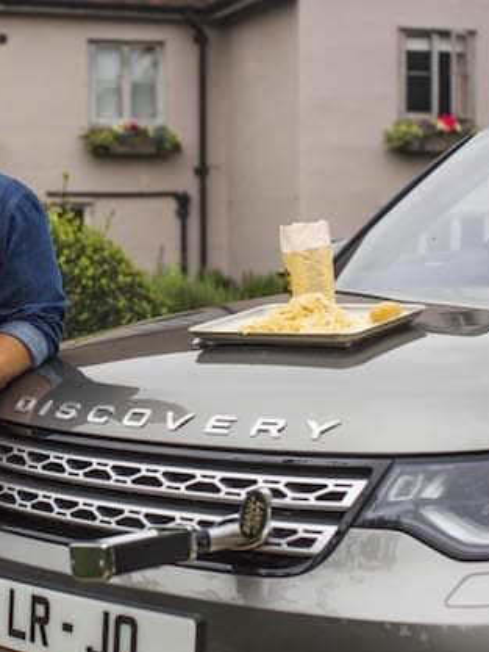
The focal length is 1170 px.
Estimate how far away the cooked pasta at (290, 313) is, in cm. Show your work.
Edges: (241, 325), (356, 324)
Physical size ≈ 23.7 cm
Size in the image = sqrt((356 - 241)^2 + (325 - 324)^2) = 115 px
Distance = focal length * physical size / size in the image = 1170 * 23.7 / 115 = 241.1 cm
